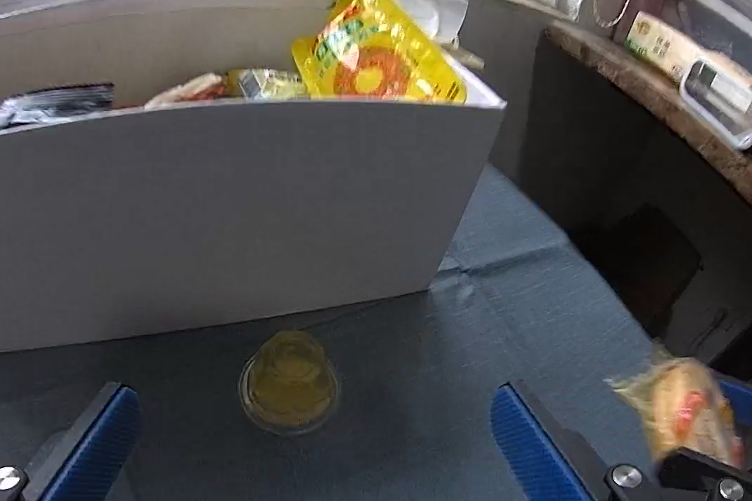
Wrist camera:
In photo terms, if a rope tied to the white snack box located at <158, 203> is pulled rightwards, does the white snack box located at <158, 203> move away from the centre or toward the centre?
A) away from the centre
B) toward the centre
B

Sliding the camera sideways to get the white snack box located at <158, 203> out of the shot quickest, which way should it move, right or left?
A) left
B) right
B

